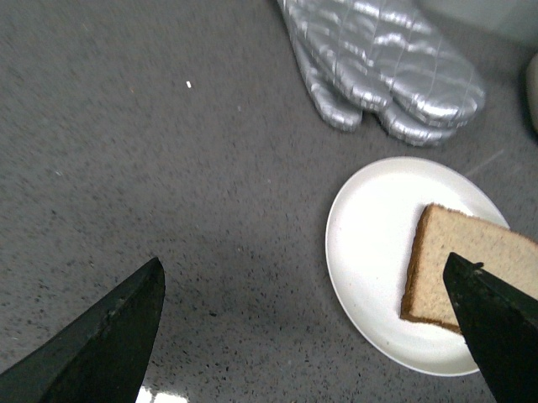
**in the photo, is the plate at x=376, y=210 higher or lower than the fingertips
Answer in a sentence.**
In the photo, the plate at x=376, y=210 appears higher than the fingertips.

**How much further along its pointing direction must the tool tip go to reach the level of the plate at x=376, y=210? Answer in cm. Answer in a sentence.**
Depth-wise, along the approach, the plate at x=376, y=210 lies in front of the fingers by 19 centimetres.

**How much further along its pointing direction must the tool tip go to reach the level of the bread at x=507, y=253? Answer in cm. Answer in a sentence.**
Depth-wise, along the approach, the bread at x=507, y=253 lies in front of the fingers by 16 centimetres.

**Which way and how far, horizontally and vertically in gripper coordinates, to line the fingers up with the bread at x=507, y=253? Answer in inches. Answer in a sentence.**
The sideways and vertical offset from the gripper's axis to the bread at x=507, y=253 is 8 inches to the right and 5 inches down.

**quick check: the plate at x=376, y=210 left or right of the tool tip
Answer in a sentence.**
Relative to the gripper, the plate at x=376, y=210 is on the right.

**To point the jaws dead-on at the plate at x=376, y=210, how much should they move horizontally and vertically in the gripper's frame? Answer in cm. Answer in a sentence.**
The alignment correction needed for the plate at x=376, y=210 in the gripper's own frame is 9 centimetres to the right and 9 centimetres down.

